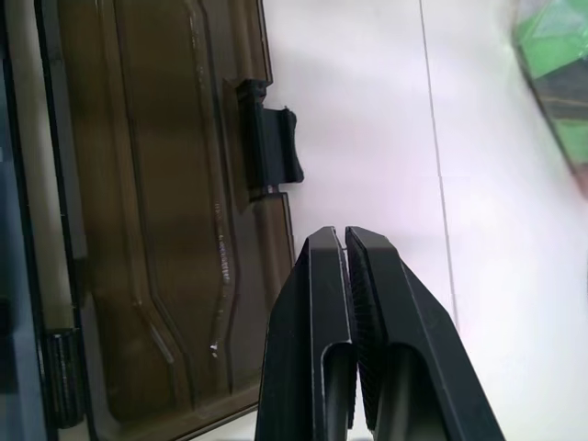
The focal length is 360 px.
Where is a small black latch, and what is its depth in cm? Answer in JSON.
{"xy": [272, 164], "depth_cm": 17.5}
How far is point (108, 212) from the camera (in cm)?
12.9
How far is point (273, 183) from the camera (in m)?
0.174
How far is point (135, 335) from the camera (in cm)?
12.8
